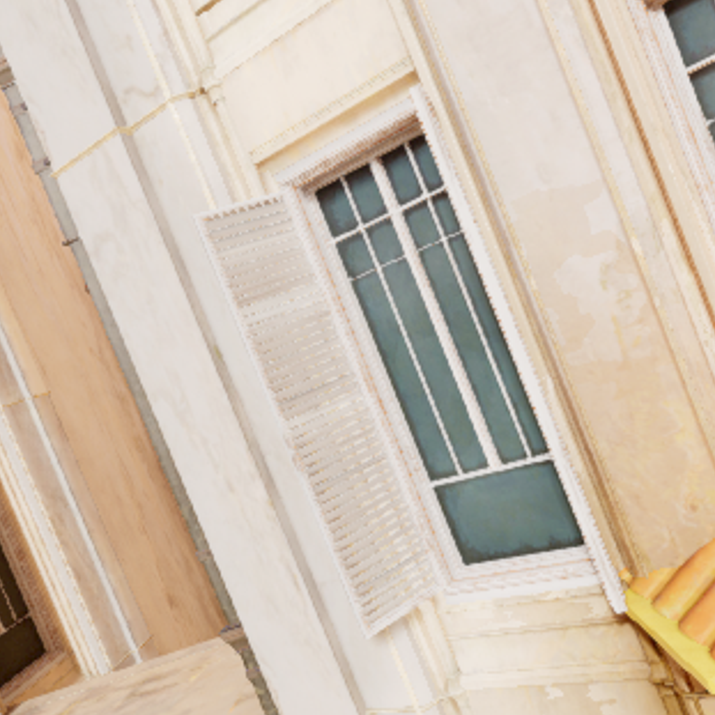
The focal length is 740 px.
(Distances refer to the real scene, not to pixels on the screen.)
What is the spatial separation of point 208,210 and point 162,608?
10045 mm

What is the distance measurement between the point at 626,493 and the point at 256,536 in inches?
93.8

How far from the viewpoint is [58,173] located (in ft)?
16.2

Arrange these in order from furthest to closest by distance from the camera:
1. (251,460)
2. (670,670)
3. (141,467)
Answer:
(141,467) > (251,460) > (670,670)

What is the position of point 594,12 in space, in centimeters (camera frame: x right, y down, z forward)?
(106, -155, 307)

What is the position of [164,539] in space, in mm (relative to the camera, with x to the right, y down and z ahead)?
(-3356, 3242, 14395)

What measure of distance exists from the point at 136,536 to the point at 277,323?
980cm

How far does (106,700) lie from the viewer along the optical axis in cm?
849

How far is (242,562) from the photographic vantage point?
194 inches

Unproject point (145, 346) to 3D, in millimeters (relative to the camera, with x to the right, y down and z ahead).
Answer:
(-1280, -91, 4915)

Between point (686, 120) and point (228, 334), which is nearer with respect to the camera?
point (686, 120)

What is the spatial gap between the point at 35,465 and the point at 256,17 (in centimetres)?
850

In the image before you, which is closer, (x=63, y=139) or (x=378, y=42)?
(x=378, y=42)

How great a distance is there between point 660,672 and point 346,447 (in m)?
2.10

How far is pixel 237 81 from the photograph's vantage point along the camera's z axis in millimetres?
4287

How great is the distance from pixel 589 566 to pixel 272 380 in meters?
2.04

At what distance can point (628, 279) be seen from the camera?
3.10 meters

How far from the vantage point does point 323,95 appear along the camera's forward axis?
3974 millimetres

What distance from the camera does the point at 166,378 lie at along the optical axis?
16.0 ft

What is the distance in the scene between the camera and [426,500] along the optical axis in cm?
459

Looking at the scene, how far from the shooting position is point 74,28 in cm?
453

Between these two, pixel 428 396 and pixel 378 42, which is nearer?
pixel 378 42

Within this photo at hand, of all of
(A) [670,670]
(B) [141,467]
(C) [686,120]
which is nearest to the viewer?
(C) [686,120]
